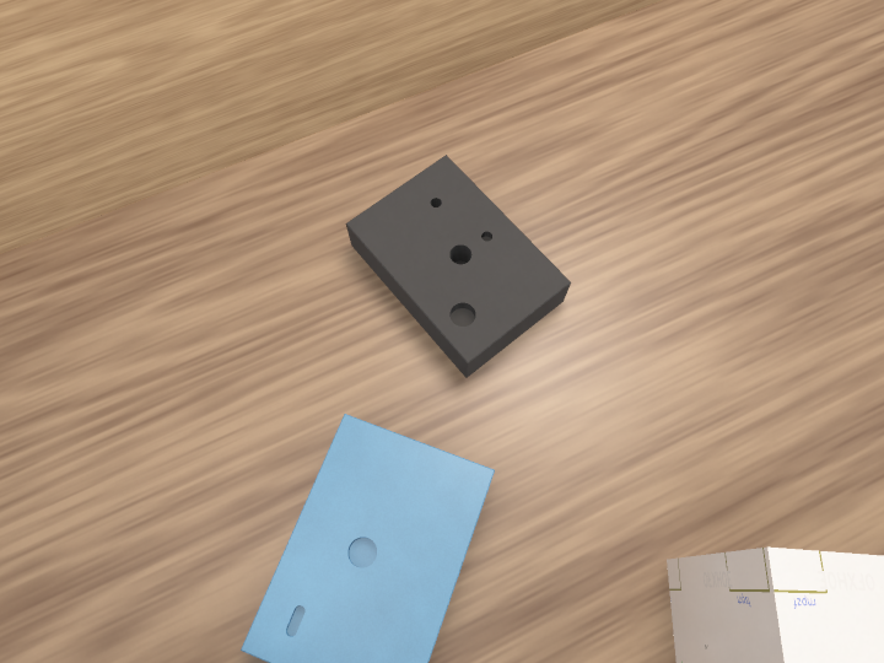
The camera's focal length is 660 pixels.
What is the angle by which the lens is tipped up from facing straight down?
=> 21°.
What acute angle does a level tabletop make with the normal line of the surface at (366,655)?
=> 90°.
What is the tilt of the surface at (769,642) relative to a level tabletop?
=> 90°.
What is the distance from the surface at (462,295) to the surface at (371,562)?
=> 13 centimeters.
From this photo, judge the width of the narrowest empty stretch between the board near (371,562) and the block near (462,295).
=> 4 centimeters.
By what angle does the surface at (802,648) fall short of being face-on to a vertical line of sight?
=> 29°.
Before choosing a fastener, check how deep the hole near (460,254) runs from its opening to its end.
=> 2 centimeters.
